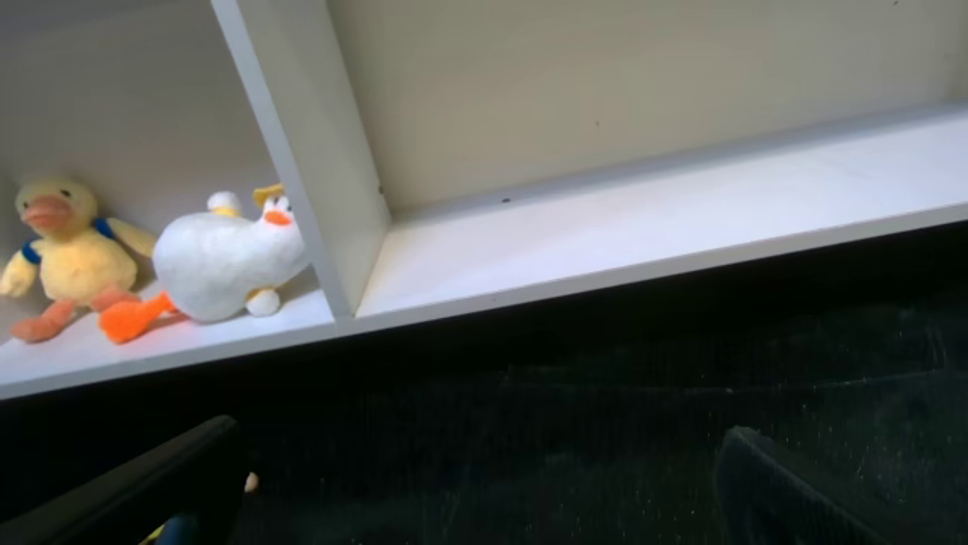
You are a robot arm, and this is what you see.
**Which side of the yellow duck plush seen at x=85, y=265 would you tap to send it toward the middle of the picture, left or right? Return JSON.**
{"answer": "left"}

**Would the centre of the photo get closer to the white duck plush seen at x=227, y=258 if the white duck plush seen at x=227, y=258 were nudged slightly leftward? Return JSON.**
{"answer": "no"}

